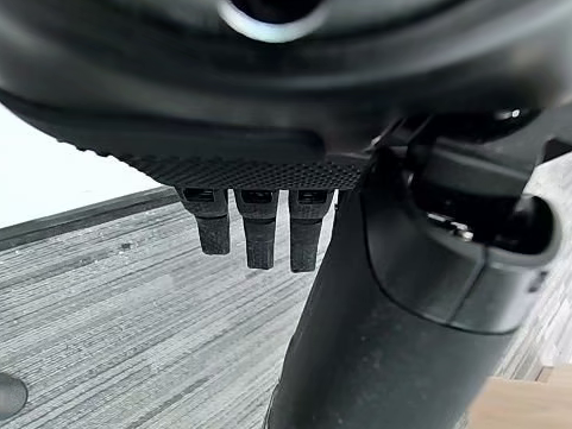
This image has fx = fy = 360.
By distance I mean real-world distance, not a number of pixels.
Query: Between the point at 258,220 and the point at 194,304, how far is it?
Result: Taking depth into account, the point at 194,304 and the point at 258,220 are 546 mm apart.
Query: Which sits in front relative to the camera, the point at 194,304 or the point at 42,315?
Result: Looking at the point at 194,304 and the point at 42,315, the camera sits closer to the point at 42,315.
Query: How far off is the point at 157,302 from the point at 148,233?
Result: distance from the point at 148,233 to the point at 157,302 is roughly 119 mm
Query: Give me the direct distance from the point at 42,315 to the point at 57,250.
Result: The point at 57,250 lies at a distance from the point at 42,315 of about 96 mm.
